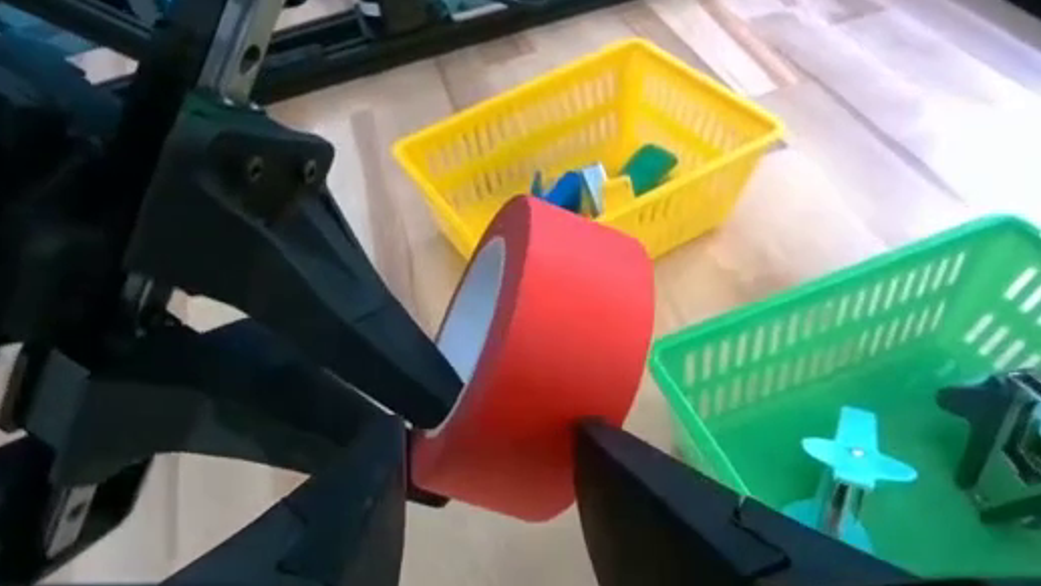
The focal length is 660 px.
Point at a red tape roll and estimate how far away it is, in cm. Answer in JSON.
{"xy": [546, 329], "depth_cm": 10.9}
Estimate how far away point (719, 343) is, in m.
0.237
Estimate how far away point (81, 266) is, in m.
0.126
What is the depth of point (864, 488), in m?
0.200
